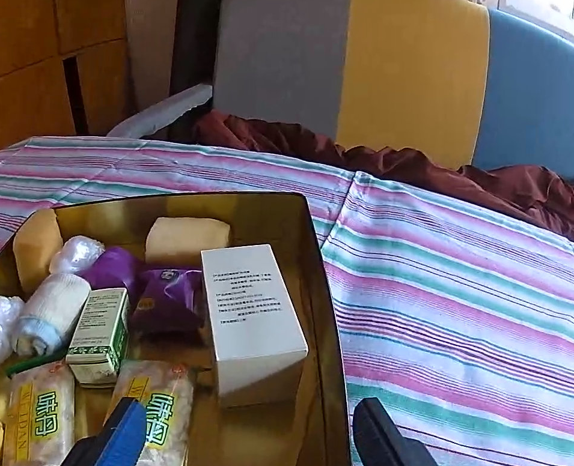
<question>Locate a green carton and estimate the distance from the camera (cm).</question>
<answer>101,334, 21.2 centimeters</answer>
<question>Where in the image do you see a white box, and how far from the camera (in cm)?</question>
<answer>254,322, 20.4 centimeters</answer>
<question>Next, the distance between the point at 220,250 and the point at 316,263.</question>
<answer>6.9 centimeters</answer>
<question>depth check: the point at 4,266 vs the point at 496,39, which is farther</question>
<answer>the point at 496,39</answer>
